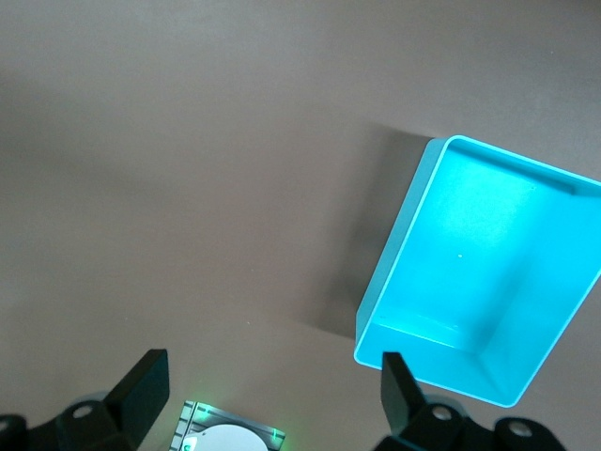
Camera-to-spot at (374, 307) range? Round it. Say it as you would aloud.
nineteen inches
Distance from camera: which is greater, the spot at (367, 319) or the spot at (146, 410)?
the spot at (367, 319)
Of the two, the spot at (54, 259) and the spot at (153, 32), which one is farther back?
the spot at (54, 259)
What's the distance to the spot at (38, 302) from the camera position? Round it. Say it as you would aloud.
twenty-four inches
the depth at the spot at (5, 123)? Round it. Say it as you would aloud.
twenty-one inches
